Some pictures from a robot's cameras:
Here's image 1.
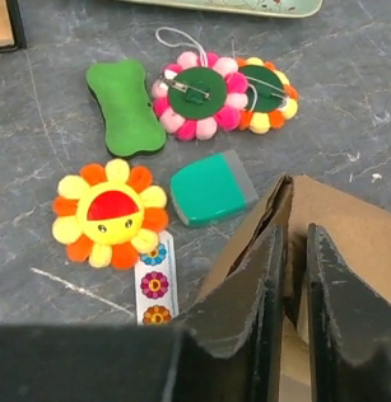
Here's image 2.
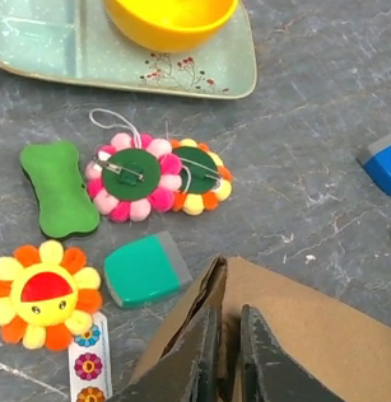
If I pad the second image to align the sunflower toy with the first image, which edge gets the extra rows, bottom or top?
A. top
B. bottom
B
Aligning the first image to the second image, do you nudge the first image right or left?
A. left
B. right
A
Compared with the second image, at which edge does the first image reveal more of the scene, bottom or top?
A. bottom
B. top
A
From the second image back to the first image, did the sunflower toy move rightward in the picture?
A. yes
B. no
A
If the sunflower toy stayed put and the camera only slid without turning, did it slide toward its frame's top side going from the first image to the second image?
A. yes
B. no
A
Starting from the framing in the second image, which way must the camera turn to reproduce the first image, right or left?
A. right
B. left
B
